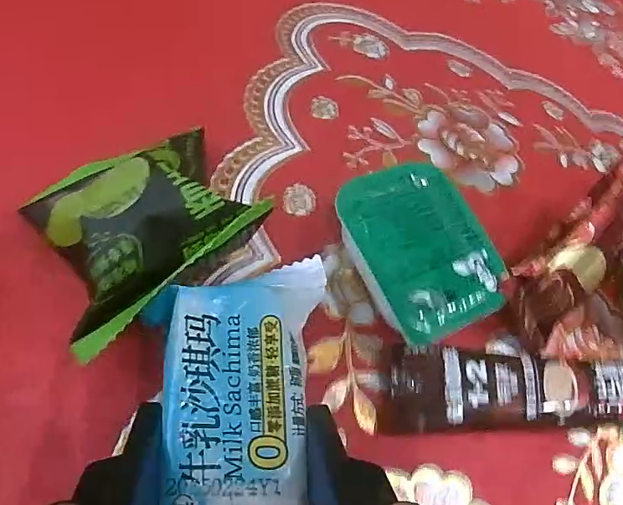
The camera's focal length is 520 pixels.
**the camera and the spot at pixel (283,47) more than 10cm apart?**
Yes.

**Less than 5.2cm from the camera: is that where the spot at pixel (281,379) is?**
No.

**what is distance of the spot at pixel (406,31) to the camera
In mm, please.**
223mm.

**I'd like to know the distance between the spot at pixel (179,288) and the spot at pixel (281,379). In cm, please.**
3.3cm.

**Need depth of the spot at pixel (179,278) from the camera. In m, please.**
0.122m.

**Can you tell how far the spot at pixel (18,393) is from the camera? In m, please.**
0.120m.

